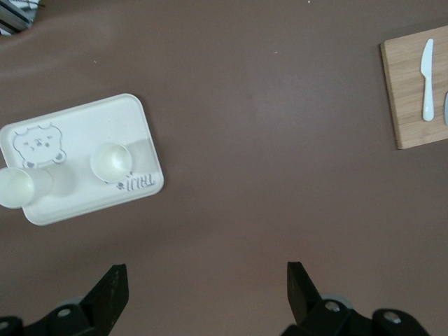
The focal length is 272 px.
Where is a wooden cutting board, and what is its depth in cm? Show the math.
Location: (410, 105)
Edges: (413, 33), (430, 142)
Span in the image = √((430 - 413)² + (142 - 33)²) = 110 px
Real span ≈ 23.8 cm
Distance = focal length · real span / span in the image = 272 · 23.8 / 110 = 58.9 cm
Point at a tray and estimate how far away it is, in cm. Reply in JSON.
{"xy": [85, 203], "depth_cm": 58.9}
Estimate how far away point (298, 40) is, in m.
0.580
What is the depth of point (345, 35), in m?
0.583
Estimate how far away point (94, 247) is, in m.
0.601
